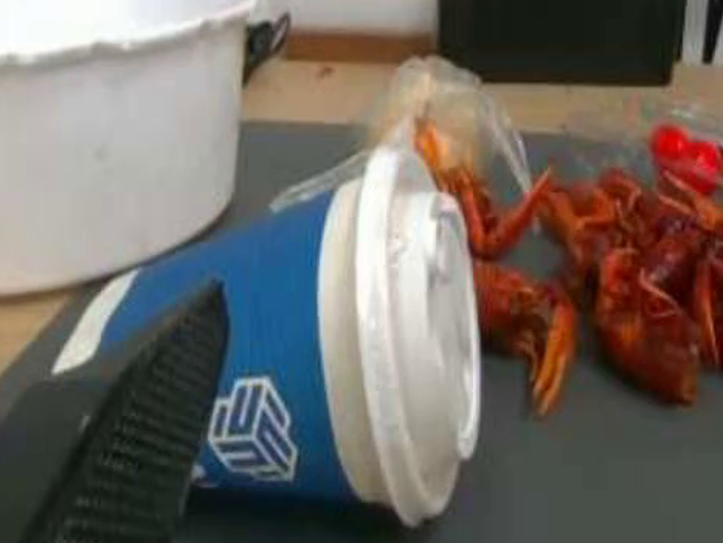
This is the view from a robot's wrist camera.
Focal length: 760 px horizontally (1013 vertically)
the point at (529, 480) distance from lens (inches) = 10.2
measured depth of the point at (430, 497) (inches) = 8.7
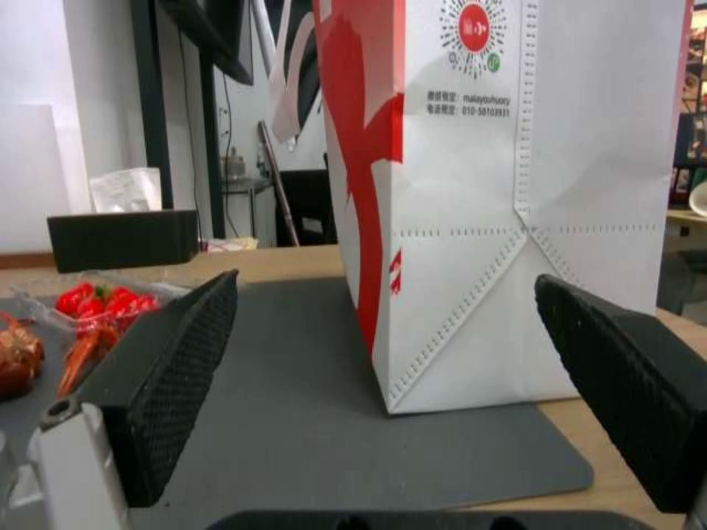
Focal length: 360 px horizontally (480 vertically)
the point at (621, 286) distance from lens (inches) = 9.2
measured depth of the point at (146, 58) (inches) = 32.6
